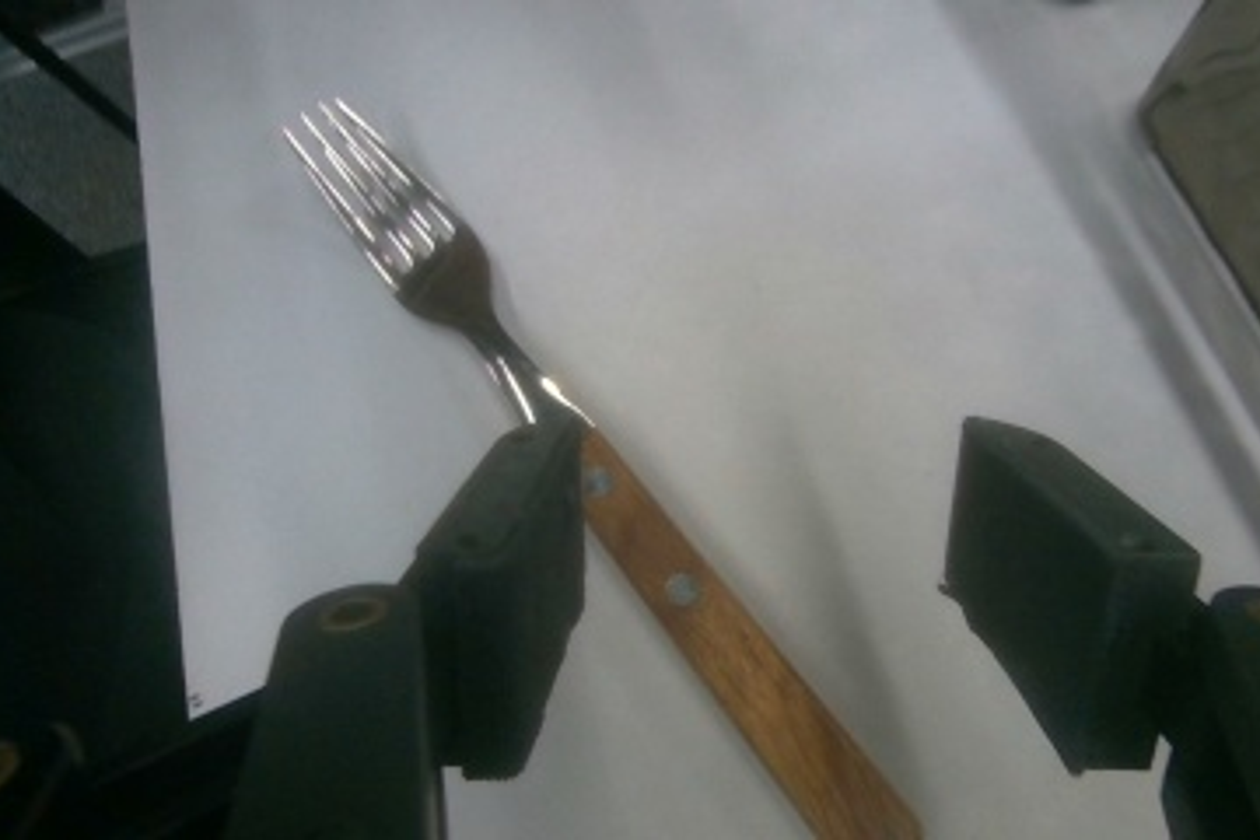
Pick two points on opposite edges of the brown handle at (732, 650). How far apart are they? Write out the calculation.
True size ≈ 1.4 cm
Edge pixels: (701, 676), (760, 628)
Size in the image = √((760 - 701)² + (676 - 628)²) = 76 px
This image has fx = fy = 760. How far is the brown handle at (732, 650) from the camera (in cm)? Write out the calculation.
Depth = focal length · true size / size in the image = 760 · 1.4 / 76 = 14.0 cm
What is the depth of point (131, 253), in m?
0.342
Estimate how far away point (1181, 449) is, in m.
0.156
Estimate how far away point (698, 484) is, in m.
0.163
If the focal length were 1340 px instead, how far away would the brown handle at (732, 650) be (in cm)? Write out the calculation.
Depth = focal length · true size / size in the image = 1340 · 1.4 / 76 = 24.7 cm
